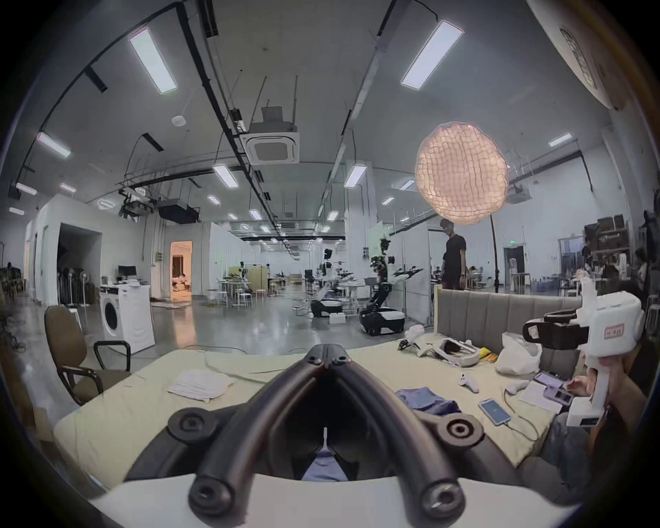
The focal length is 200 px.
Between the point at 359,227 and the point at 401,361, which is further from where the shot was taken? Tell me briefly. Answer: That would be the point at 359,227.
From the camera, how far is the point at 320,235? Tell me briefly. Answer: Roughly 8.25 m from the viewpoint.
Say how far the point at 339,192 is from the point at 322,276. Tell me briefly. Answer: Approximately 4.51 m.
